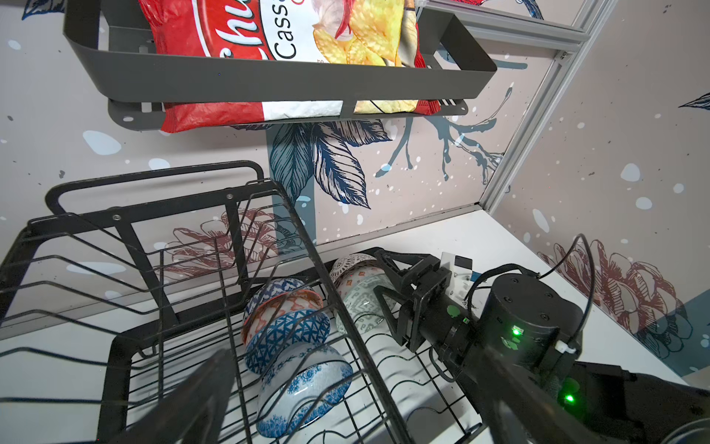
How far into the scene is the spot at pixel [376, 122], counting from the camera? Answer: Approximately 48.3 cm.
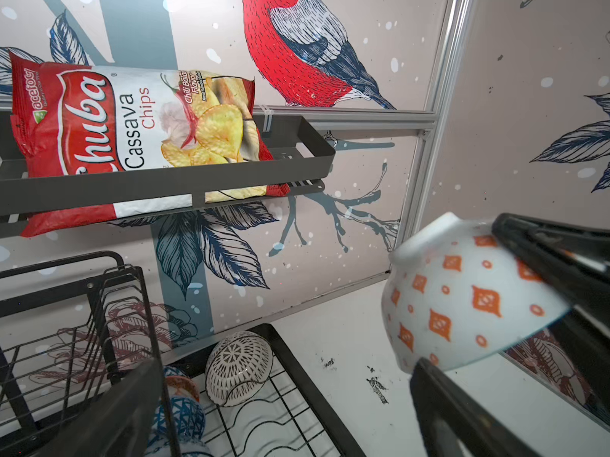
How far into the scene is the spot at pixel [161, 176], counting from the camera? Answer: Approximately 25.8 cm.
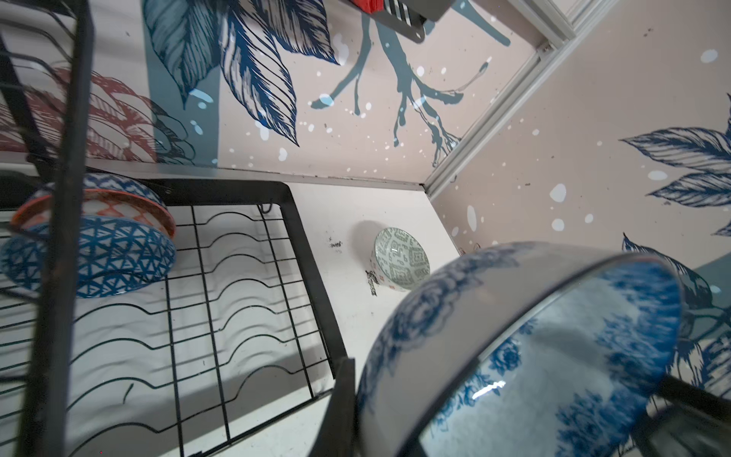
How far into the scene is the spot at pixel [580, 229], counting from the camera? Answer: Approximately 50.1 cm.
